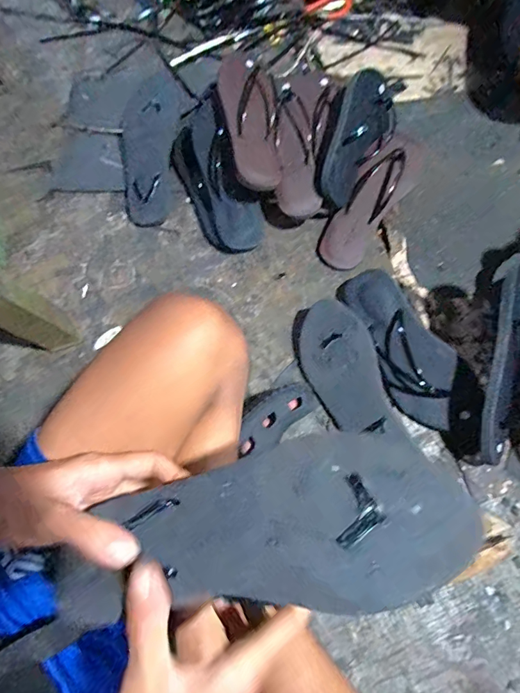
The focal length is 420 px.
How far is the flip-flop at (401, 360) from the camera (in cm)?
59.2
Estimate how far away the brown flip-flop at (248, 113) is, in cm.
64.4
